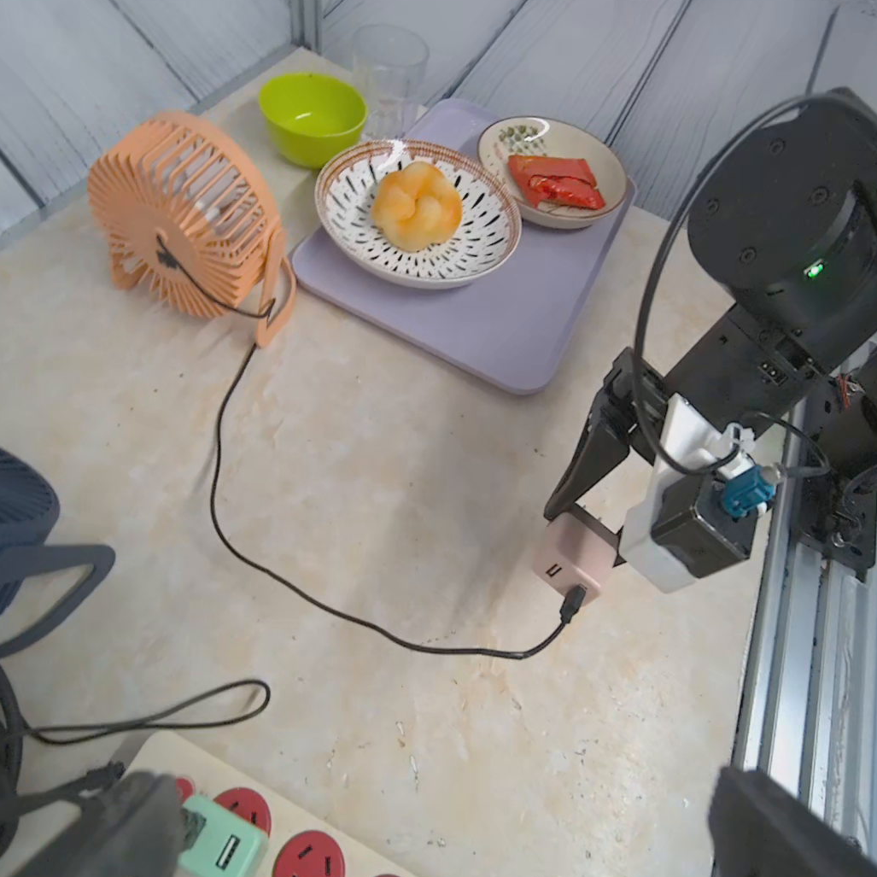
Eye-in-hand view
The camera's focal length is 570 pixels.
wrist cam: the green plug above or below the jaws' center line, how far
(Unit: metres) Return JSON. Use signs: + is up.

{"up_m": -0.175}

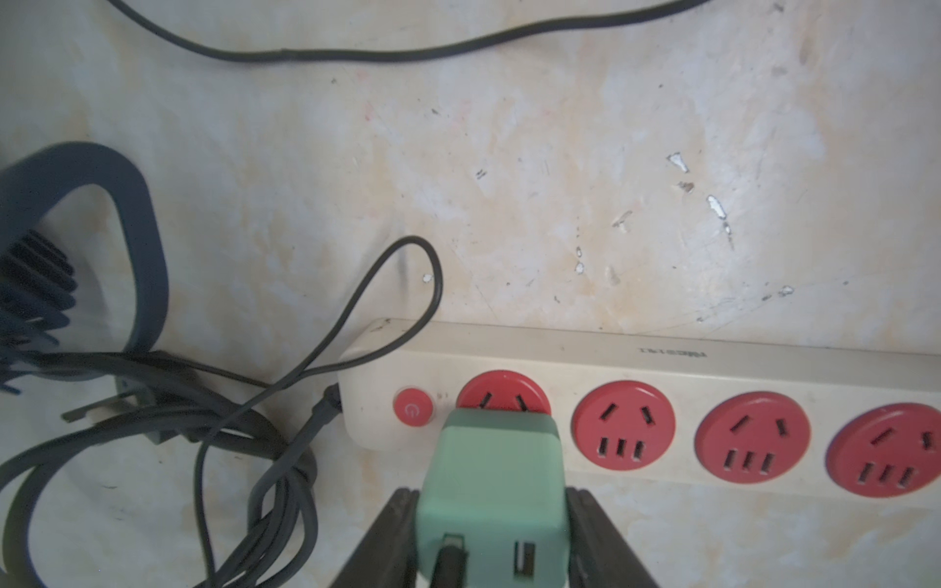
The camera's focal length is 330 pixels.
wrist cam: the power strip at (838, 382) above or below the jaws' center line, how far
(Unit: metres) Return JSON. Count up as positive.

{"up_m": 0.019}

